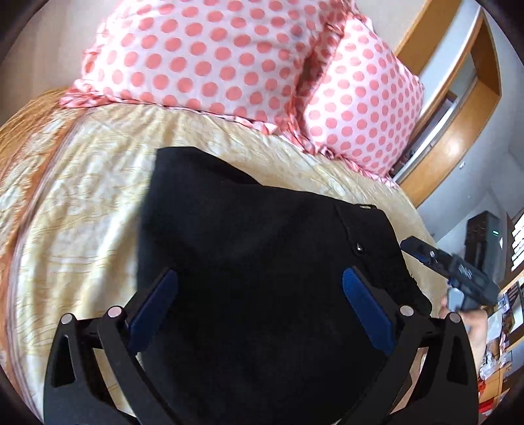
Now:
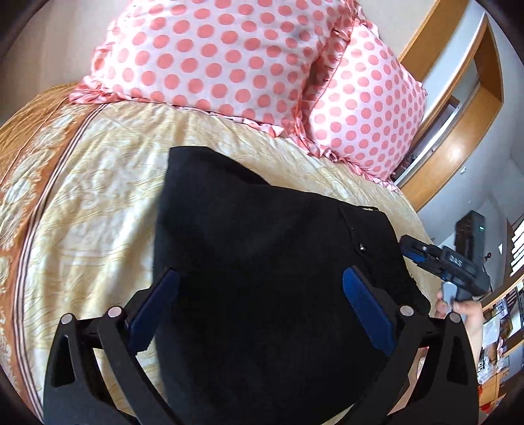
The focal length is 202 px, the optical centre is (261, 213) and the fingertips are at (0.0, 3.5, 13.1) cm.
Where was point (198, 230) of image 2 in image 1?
[187, 231]
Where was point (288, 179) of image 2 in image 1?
[281, 177]
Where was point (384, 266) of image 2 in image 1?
[383, 264]
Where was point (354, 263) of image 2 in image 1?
[353, 262]
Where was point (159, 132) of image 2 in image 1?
[147, 133]
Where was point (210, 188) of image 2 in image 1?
[199, 189]
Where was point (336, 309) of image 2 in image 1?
[334, 309]
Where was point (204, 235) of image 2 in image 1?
[192, 236]
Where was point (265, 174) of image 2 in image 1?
[257, 173]
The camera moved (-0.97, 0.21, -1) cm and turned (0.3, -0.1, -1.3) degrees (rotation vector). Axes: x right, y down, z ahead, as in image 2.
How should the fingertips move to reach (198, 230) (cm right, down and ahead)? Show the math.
Match in image 1: (187, 231)
Lens distortion: too large to triangulate
Estimated depth: about 14.8 cm
Right of the camera: about -4.8 cm
Down from the camera: about 1.3 cm
From the fingertips = (right, down, depth) - fingertips = (-4.8, 1.3, 14.8) - (0.0, 3.5, 13.1) = (-4.8, -2.2, 1.7) cm
Between the fingers? no
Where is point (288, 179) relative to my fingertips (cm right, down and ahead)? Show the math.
Match in image 1: (281, 177)
Lens distortion: small
Without the rotation = (281, 177) rotated by (-0.3, 0.1, 1.3) degrees = (282, 179)
Parallax in x = 282 - 288 = -6 px, too small to triangulate
Estimated depth: about 30.6 cm
Right of the camera = (x - centre x) * depth / focal length = (288 - 261) * 30.6 / 202 = 4.1 cm
Down from the camera = (y - centre y) * depth / focal length = (179 - 213) * 30.6 / 202 = -5.2 cm
From the fingertips = (right, down, depth) - fingertips = (4.1, -5.2, 30.6) - (0.0, 3.5, 13.1) = (4.1, -8.7, 17.5) cm
Between the fingers? no
